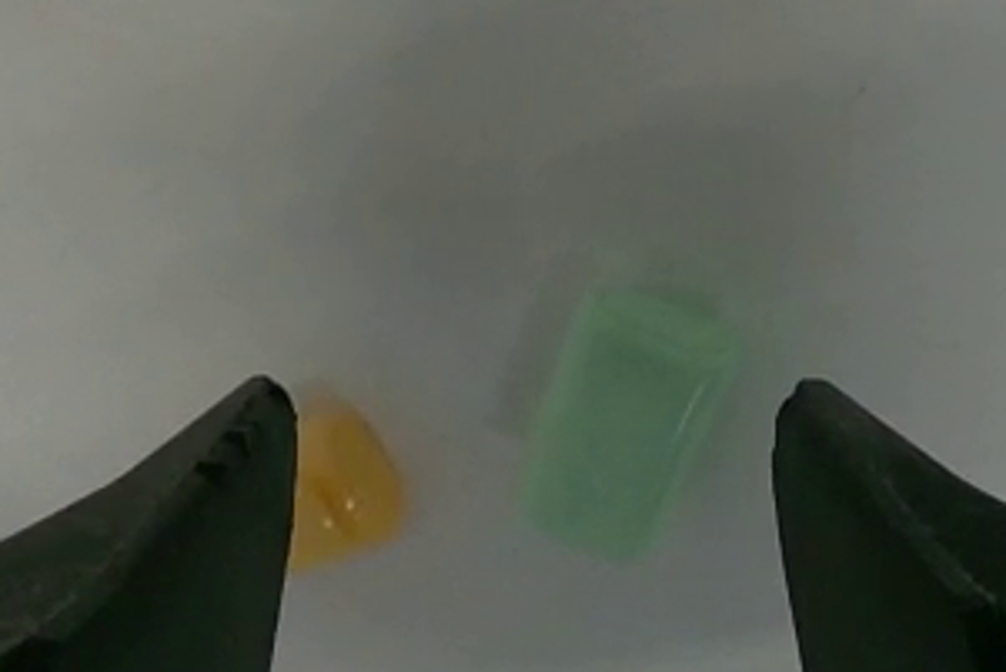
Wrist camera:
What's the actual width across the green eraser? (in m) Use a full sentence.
For the green eraser, the width is 0.025 m.
